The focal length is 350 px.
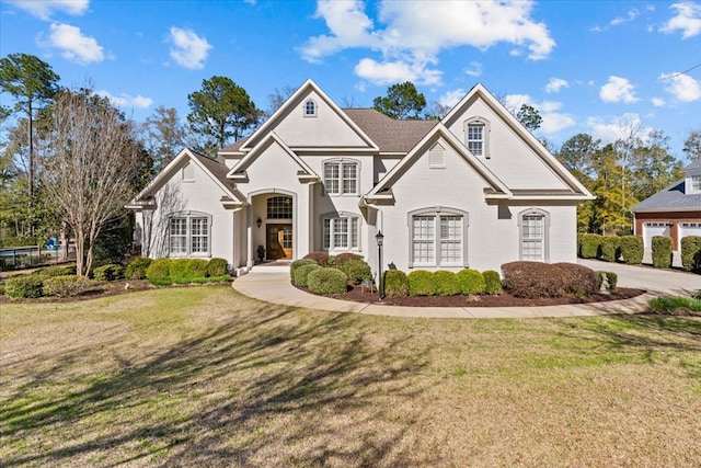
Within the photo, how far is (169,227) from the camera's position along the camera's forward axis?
1750 centimetres

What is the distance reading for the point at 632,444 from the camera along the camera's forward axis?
13.5ft

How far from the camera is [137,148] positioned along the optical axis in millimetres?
22625

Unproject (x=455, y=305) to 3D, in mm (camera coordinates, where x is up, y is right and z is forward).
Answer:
(-2276, 3345, 11289)

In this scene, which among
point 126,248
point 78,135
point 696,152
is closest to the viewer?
point 78,135

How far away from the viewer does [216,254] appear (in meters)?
17.4

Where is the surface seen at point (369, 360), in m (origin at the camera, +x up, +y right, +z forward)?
(-2.40, 0.37, 6.73)

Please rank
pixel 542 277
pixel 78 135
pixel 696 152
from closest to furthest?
1. pixel 542 277
2. pixel 78 135
3. pixel 696 152

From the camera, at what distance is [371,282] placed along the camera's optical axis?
13461 millimetres

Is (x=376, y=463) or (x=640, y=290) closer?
(x=376, y=463)

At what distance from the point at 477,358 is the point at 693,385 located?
10.6 ft

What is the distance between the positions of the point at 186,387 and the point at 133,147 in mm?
20342

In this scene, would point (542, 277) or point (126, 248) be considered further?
point (126, 248)

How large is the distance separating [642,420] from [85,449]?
6.86 meters

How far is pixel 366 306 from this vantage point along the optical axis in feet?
36.4

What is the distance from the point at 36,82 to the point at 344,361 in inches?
1543

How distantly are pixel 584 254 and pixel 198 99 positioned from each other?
4038cm

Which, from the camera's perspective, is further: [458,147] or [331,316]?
[458,147]

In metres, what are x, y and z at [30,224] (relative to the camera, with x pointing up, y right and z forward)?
(0.53, -17.30, 19.06)

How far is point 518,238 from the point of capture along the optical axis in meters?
14.2

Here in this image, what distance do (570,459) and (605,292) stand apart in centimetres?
1119

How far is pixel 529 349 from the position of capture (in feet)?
23.9

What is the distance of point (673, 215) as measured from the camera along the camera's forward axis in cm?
2839
